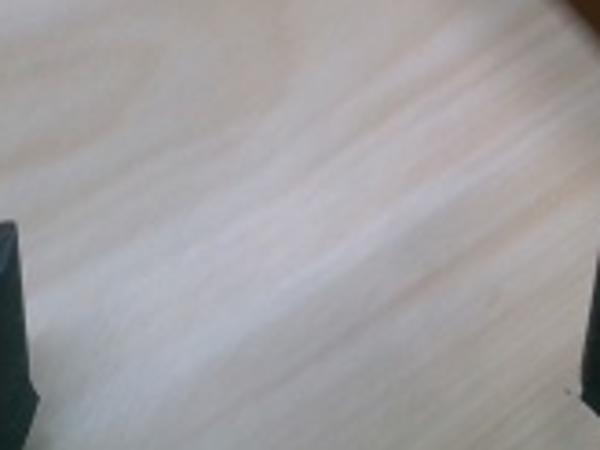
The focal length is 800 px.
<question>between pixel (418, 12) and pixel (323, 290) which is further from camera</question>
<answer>pixel (418, 12)</answer>
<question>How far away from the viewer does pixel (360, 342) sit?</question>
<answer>0.125 m</answer>
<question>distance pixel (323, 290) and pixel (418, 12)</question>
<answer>0.065 m</answer>
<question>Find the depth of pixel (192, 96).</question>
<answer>0.139 m</answer>
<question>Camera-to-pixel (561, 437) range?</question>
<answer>0.125 m</answer>
